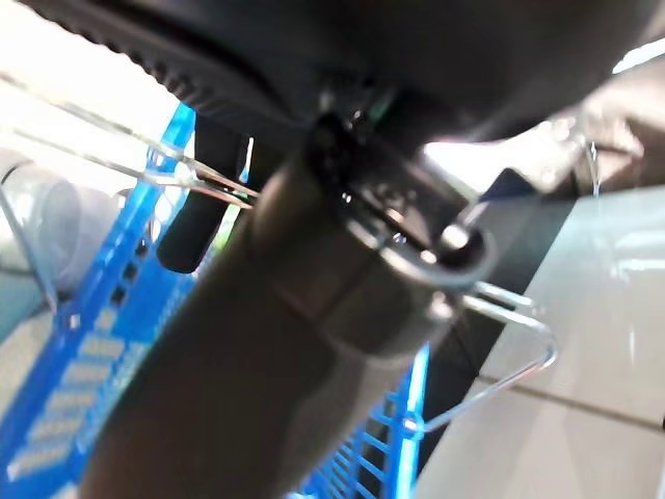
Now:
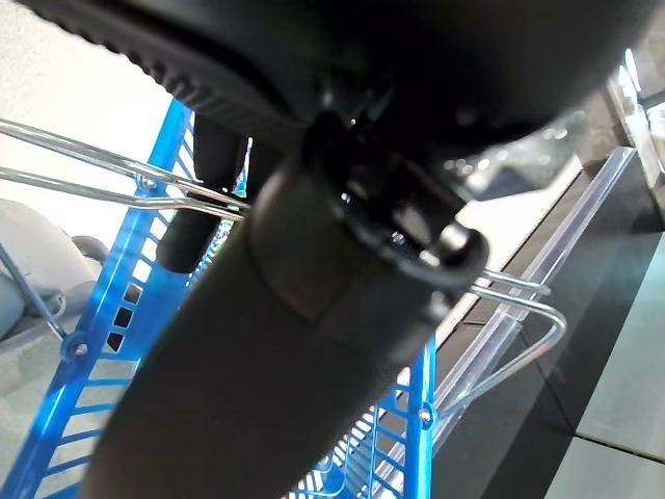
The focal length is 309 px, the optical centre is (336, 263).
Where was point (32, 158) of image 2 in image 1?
out of view
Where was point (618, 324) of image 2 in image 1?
[533, 271]
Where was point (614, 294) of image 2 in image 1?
[531, 242]
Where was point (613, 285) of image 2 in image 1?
[531, 233]
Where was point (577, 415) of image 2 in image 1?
[484, 351]
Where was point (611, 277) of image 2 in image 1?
[529, 224]
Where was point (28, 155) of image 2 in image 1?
out of view
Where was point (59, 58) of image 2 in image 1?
out of view
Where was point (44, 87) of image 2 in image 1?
out of view
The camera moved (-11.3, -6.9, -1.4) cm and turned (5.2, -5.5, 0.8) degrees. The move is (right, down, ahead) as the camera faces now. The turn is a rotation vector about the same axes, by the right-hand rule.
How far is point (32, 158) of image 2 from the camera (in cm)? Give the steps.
In image 1: out of view, so can't triangulate
Estimated depth ~ 38.3 cm
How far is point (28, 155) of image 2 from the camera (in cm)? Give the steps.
In image 1: out of view, so can't triangulate
Estimated depth ~ 38.1 cm
